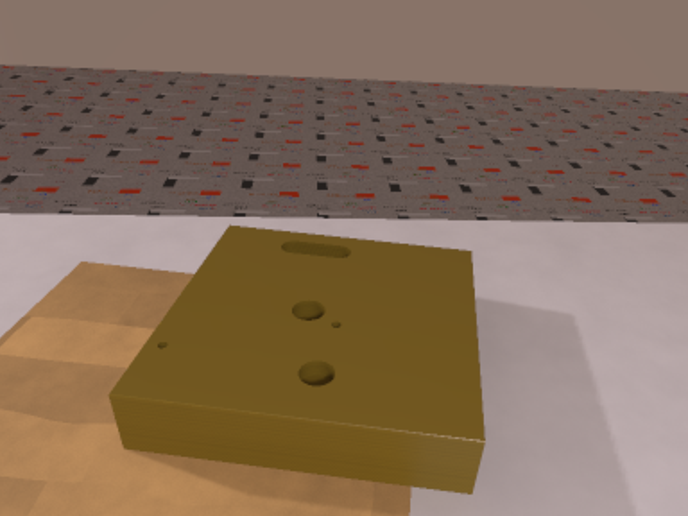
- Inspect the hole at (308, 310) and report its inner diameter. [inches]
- 0.9in
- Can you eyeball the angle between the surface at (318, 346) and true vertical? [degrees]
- 90°
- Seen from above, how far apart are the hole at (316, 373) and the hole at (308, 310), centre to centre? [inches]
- 2.6in
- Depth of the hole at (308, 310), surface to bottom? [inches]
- 0.6in
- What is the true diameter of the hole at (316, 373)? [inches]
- 0.9in
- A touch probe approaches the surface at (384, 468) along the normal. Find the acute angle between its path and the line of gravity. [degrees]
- 90°
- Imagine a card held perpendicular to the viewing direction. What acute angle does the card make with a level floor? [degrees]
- 59°
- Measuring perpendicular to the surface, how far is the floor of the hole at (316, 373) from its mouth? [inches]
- 0.5in
